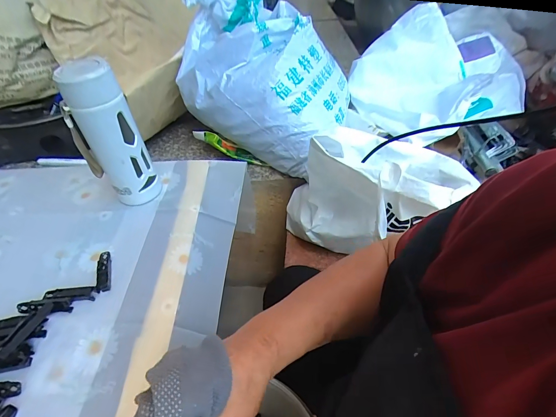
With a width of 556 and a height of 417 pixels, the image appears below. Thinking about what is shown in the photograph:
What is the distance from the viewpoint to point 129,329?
0.36 metres

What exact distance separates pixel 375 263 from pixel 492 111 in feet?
2.10

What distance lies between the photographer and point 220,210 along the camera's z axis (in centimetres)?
50.8

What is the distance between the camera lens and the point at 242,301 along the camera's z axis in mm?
975

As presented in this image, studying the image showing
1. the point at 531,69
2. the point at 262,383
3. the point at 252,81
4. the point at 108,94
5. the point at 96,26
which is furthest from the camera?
the point at 531,69

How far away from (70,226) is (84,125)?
0.564 feet

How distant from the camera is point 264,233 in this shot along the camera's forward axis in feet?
2.67

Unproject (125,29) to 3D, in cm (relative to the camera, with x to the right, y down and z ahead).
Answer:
(-37.4, -43.9, 76.3)

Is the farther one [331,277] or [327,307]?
[331,277]

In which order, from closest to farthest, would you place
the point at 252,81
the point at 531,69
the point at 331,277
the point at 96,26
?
the point at 331,277 → the point at 252,81 → the point at 96,26 → the point at 531,69

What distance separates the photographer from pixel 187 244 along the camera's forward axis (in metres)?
0.45

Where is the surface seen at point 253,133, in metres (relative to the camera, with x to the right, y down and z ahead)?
(-0.052, -0.156, 0.643)

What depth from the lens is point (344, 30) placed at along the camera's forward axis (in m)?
1.14

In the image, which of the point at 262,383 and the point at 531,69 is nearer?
the point at 262,383

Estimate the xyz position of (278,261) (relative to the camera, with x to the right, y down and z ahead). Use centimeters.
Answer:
(0.1, 15.1, 89.3)

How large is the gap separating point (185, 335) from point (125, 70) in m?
0.64

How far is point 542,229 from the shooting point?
18.0 cm

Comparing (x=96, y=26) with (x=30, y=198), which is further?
(x=96, y=26)

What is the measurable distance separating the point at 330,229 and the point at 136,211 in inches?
12.74

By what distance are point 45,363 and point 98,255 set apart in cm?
14.4

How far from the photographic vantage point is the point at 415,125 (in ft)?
2.30

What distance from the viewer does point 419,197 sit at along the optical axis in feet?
1.38

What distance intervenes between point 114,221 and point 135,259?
92mm
